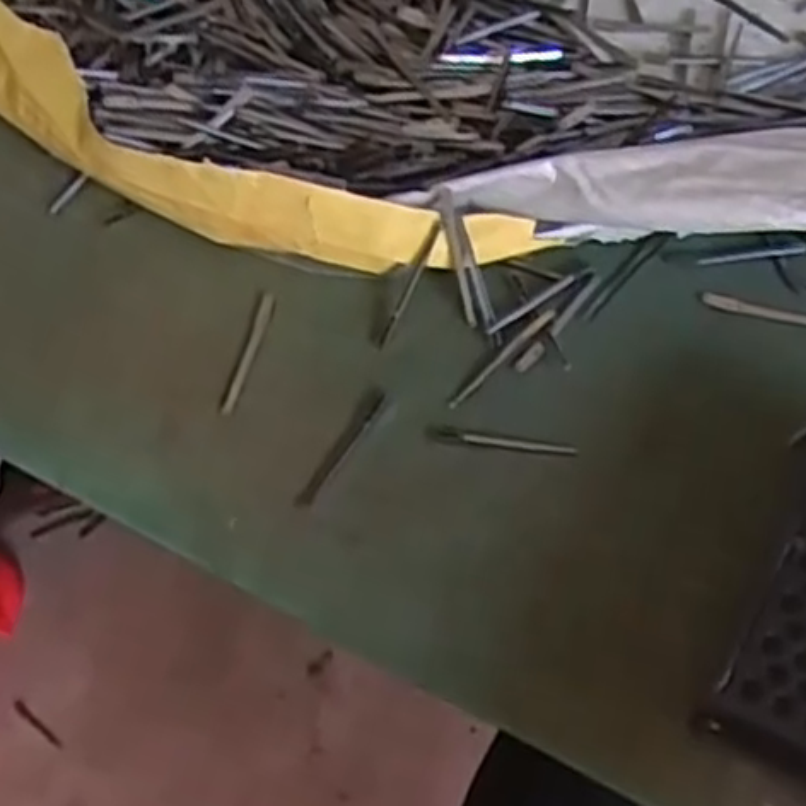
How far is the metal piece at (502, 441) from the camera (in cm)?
49.4
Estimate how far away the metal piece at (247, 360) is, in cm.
52.4
